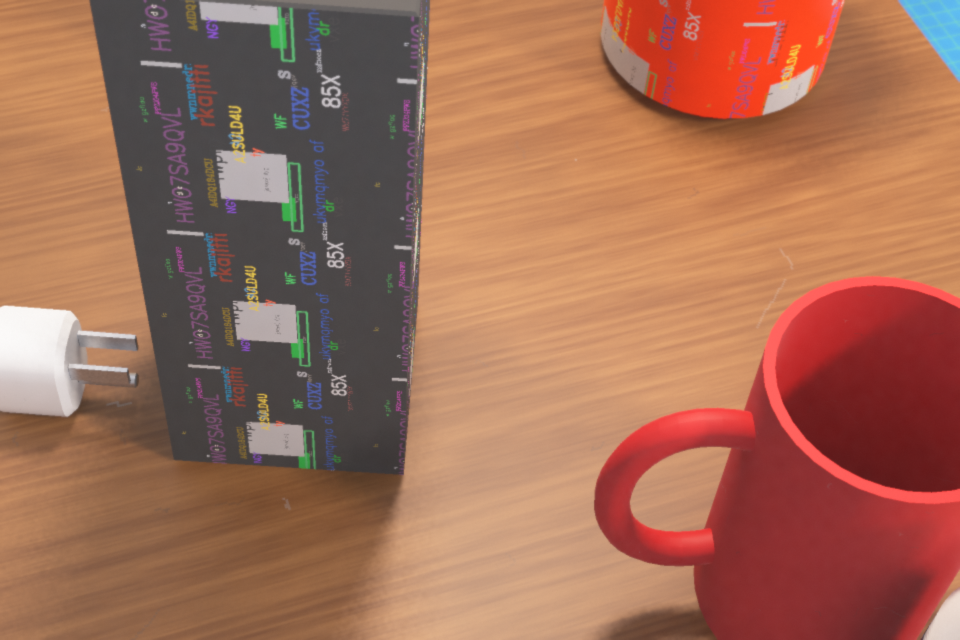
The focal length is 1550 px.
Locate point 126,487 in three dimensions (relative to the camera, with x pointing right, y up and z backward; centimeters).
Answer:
(-10.8, -5.1, -47.4)

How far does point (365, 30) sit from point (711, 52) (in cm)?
24.4

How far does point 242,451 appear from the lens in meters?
0.47

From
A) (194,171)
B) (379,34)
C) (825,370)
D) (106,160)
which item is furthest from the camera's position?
(106,160)

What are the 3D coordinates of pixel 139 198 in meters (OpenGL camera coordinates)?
(-0.085, 0.030, -0.385)

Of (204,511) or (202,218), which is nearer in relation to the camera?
(202,218)

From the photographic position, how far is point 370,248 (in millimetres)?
397

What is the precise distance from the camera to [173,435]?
1.539 feet

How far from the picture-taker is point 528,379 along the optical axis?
19.99 inches

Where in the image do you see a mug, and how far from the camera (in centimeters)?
(797, 506), 38.4 centimeters

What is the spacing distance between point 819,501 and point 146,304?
18.4cm

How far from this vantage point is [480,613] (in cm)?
45.5

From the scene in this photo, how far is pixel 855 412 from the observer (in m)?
0.45

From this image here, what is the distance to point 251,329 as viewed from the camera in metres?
0.43

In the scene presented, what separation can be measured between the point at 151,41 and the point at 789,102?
0.31m

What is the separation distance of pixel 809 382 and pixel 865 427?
1.16 inches

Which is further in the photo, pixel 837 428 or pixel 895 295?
pixel 837 428

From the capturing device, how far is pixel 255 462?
1.572ft
